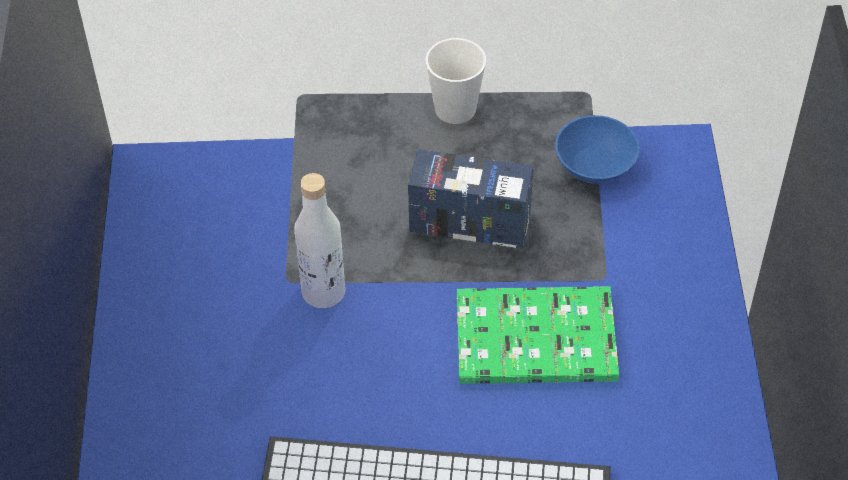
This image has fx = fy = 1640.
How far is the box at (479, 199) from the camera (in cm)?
222.7
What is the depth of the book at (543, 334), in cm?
217.6
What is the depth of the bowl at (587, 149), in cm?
234.0
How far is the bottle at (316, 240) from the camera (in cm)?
212.5
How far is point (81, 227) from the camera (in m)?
2.173
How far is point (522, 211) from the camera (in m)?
2.221
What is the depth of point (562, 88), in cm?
339.0
